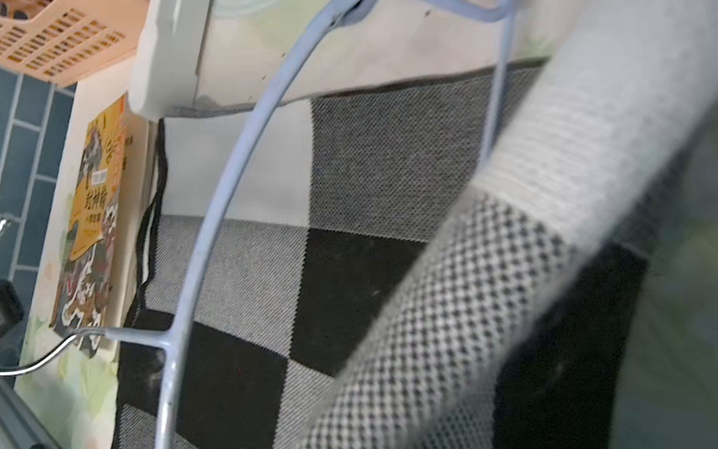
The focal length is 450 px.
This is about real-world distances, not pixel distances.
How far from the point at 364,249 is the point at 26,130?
605mm

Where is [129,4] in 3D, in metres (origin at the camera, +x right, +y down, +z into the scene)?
(-0.203, -0.181, 0.374)

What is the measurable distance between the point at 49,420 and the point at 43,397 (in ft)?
0.105

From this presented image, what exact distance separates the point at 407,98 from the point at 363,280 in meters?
0.093

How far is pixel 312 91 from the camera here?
0.293 m

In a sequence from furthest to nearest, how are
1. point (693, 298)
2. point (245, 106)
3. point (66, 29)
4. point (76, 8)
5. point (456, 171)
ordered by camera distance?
point (66, 29) > point (76, 8) > point (245, 106) > point (456, 171) > point (693, 298)

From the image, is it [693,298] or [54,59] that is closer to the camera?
[693,298]

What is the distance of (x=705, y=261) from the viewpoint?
0.168 metres

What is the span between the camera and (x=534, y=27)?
0.217m

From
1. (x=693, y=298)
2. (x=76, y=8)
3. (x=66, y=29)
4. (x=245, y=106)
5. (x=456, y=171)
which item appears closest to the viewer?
(x=693, y=298)

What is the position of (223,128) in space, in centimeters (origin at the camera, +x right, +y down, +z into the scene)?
(-10.1, -6.6, 32.3)

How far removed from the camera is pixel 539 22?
8.50 inches

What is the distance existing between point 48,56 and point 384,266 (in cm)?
51.8

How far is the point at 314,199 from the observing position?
0.266 m

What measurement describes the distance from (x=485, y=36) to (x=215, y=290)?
0.727ft

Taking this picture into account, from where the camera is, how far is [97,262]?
40.3cm

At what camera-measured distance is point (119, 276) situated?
0.383 m

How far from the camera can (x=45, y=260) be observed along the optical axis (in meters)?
0.535

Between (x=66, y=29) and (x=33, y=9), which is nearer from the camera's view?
(x=66, y=29)

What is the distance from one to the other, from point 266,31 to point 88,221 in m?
0.274

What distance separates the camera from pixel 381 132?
24.8 centimetres

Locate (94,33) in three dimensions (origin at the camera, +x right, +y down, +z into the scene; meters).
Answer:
(-0.274, -0.183, 0.434)

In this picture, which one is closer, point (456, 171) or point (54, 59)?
point (456, 171)
